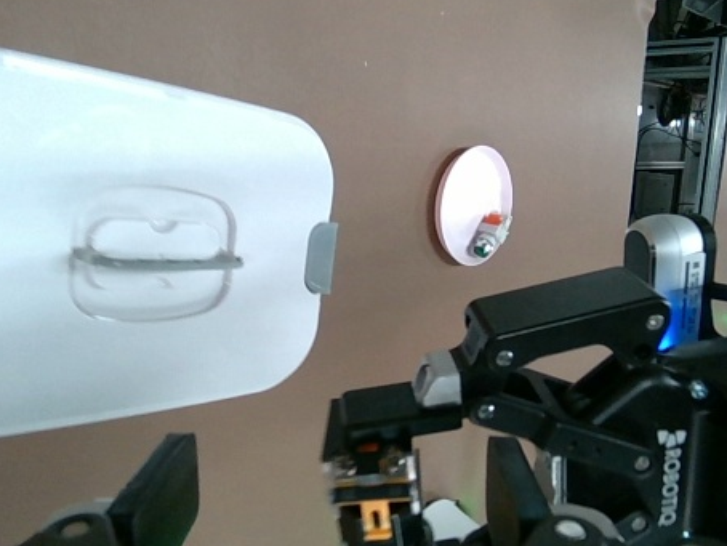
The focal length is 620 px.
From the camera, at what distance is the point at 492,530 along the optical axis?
5.76 inches

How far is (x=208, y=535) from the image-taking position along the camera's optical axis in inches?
28.49

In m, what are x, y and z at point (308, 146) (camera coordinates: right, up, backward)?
(-0.047, 0.108, -0.524)

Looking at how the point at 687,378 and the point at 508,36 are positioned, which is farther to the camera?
the point at 508,36

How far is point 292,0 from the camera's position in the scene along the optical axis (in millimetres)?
666

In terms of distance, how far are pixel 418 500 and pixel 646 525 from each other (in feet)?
0.268

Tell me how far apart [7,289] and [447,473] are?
2.710 ft

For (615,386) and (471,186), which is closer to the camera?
(615,386)

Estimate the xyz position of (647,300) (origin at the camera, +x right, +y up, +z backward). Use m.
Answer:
(0.089, -0.009, -0.193)

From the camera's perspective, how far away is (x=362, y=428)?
19.7 centimetres

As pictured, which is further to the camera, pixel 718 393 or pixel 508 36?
pixel 508 36

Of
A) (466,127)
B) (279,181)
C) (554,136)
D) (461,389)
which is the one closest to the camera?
(461,389)

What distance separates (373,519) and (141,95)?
0.332 m

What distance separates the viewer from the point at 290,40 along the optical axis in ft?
2.215

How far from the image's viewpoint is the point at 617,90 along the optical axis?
1.260 m

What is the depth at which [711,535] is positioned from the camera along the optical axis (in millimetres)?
215

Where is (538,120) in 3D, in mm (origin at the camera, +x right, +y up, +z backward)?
(306, 265, -1062)

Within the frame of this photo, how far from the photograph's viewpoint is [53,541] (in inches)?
4.39

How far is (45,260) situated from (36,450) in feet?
0.845

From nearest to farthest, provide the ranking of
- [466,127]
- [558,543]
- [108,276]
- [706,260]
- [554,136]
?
[558,543] < [706,260] < [108,276] < [466,127] < [554,136]

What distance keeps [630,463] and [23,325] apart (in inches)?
14.09

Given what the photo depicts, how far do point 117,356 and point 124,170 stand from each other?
0.427ft

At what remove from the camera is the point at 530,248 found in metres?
1.119
